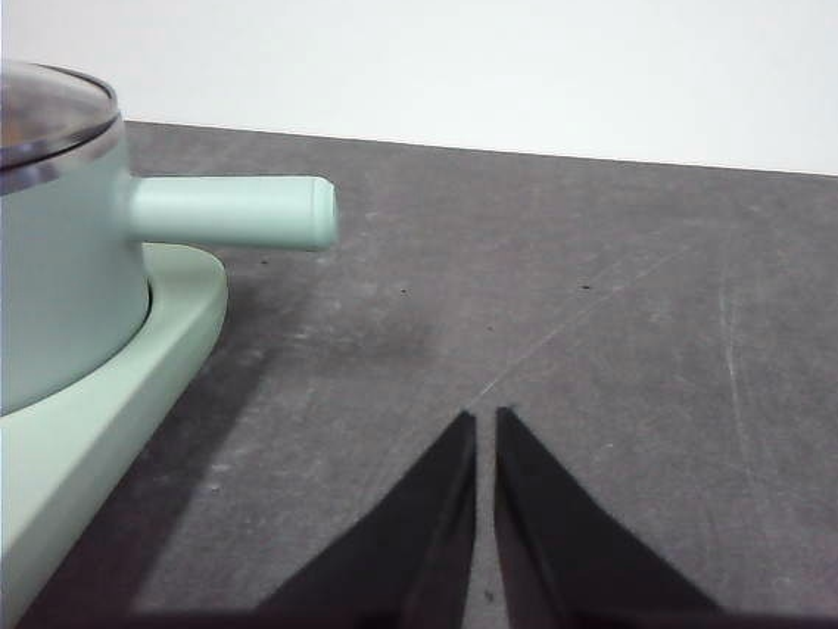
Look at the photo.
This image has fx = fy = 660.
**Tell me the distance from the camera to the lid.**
25.0 cm.

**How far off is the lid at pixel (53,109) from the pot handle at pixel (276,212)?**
8.8 cm.

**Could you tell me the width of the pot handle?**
2.8 cm.

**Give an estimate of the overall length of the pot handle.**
7.9 cm.

